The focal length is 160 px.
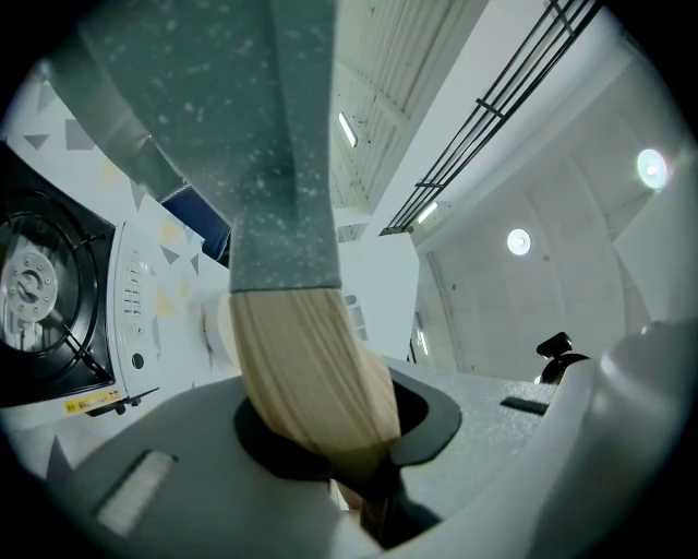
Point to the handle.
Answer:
(307, 371)

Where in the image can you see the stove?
[43, 307]

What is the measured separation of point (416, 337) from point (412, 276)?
4.29 metres

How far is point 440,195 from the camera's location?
305.0 centimetres

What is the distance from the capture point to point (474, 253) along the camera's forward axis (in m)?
4.20

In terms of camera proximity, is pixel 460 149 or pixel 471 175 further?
pixel 471 175

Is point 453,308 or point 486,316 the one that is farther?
point 453,308

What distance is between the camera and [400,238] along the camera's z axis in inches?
152.43

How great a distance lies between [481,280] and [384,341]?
3592mm

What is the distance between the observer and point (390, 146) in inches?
81.40

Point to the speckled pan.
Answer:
(218, 97)

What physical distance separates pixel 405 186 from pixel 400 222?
1649 millimetres

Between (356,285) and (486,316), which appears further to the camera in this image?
(486,316)

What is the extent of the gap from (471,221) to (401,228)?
210.5cm

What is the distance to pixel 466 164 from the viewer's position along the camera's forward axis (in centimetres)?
193.9

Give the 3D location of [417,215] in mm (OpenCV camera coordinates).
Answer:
(1614, -1407, 3476)

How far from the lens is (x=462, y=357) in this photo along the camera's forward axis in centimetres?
507.5

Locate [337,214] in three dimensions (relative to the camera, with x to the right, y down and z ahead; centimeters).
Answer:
(-15.1, -105.9, 268.6)

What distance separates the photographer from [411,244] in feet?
12.83

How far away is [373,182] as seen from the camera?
2.90m
